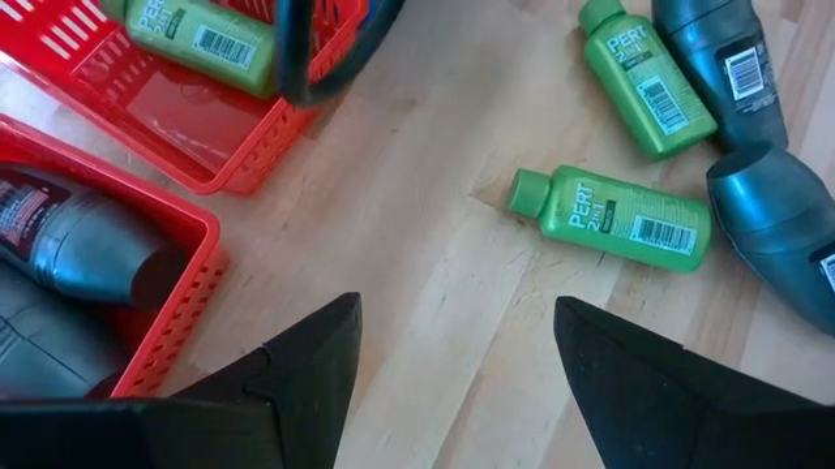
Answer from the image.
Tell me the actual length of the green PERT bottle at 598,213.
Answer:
10.0 cm
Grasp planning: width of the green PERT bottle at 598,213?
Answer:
3.6 cm
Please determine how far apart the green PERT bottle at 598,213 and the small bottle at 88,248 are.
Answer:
22.8 cm
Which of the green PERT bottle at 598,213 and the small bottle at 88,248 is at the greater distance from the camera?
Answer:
the green PERT bottle
